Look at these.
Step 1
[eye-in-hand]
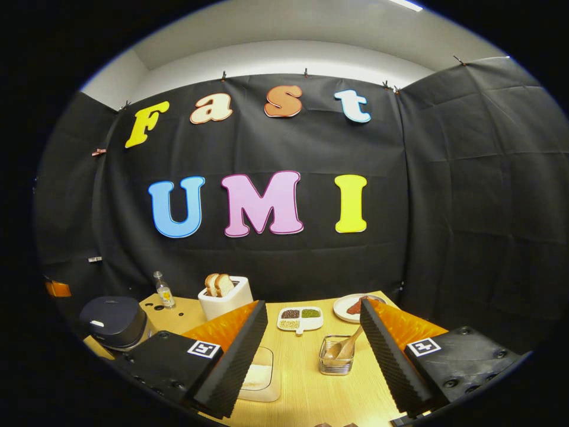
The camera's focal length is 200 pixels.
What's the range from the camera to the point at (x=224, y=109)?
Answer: 32.3 inches
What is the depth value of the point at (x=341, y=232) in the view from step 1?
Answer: 34.0 inches
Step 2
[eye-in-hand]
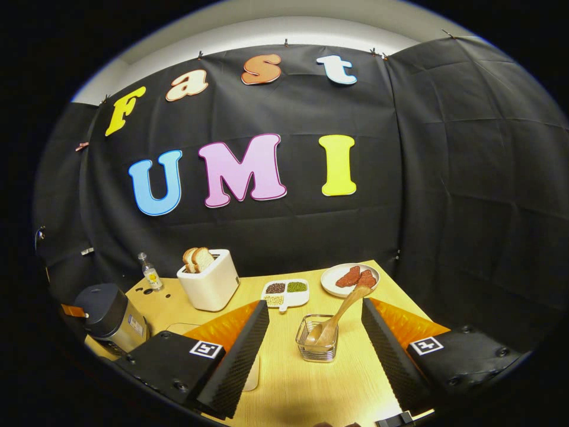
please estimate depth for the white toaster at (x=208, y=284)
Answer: 19.1 inches
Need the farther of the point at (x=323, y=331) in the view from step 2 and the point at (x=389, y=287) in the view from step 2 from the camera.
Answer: the point at (x=389, y=287) in the view from step 2
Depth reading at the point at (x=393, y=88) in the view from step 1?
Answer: 36.8 inches
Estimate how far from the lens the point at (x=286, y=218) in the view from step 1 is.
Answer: 32.9 inches
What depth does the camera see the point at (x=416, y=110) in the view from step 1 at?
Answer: 31.2 inches
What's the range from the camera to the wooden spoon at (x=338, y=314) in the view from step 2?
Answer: 11.5 inches
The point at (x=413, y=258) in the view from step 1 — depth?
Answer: 33.7 inches
